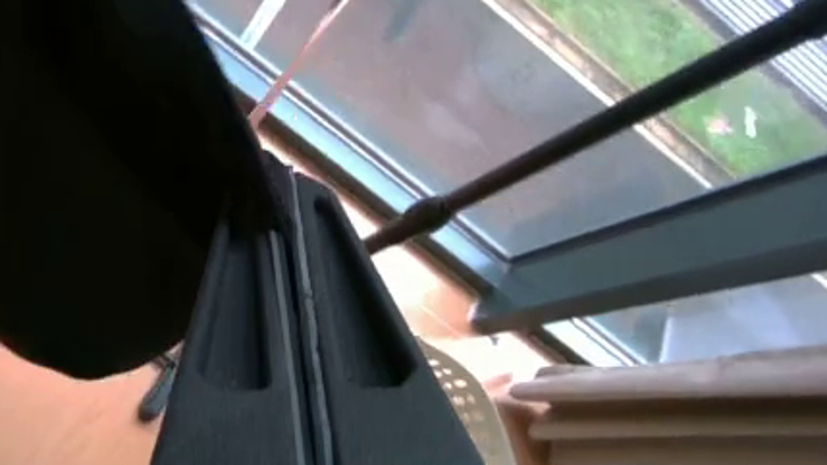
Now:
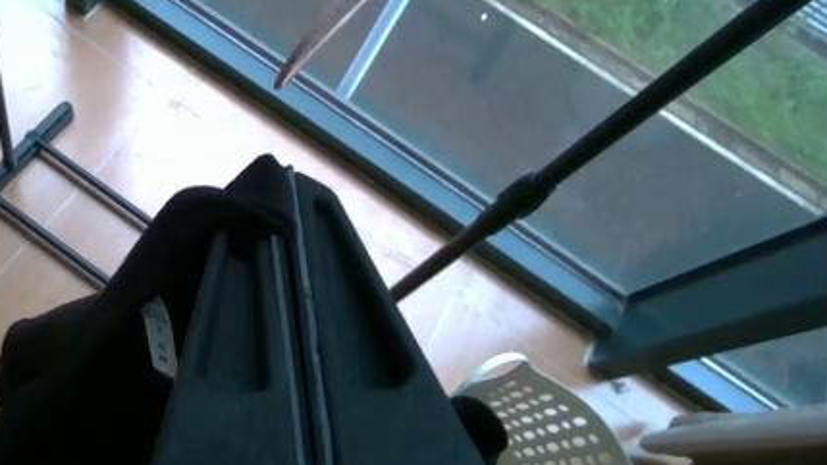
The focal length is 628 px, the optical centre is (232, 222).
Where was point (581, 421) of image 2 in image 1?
[463, 382]
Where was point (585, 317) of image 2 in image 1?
[472, 277]
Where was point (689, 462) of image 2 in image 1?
[548, 406]
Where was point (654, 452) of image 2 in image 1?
[520, 399]
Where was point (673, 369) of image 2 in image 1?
[546, 327]
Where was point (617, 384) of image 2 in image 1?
[494, 338]
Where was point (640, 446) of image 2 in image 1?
[508, 394]
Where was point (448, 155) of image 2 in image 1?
[359, 118]
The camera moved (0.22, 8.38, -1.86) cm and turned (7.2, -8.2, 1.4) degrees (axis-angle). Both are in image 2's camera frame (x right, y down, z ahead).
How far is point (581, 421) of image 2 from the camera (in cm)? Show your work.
In image 1: (463, 382)
Lens distortion: small
Without the rotation = (463, 382) rotated by (-7.2, 8.2, -1.4) degrees = (590, 476)
Shift in y = 476 − 421 = 55 px
Pixels from centre = 476 − 222 = 254 px
Depth = (focal length × move down − pixels from centre × move ahead) / shift = (628 × 8.38 − 254 × (-1.86)) / 55 = (5262.64 − (-472.44)) / 55 = 5735.08 / 55 = 104.3 cm
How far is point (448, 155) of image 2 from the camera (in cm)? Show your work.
In image 1: (359, 118)
Lens distortion: small
Without the rotation = (359, 118) rotated by (-7.2, 8.2, -1.4) degrees = (452, 191)
Shift in y = 191 − 155 = 36 px
Pixels from centre = 191 − 222 = -31 px
Depth = (focal length × move down − pixels from centre × move ahead) / shift = (628 × 8.38 − (-31) × (-1.86)) / 36 = (5262.64 − 57.66) / 36 = 5204.98 / 36 = 144.6 cm
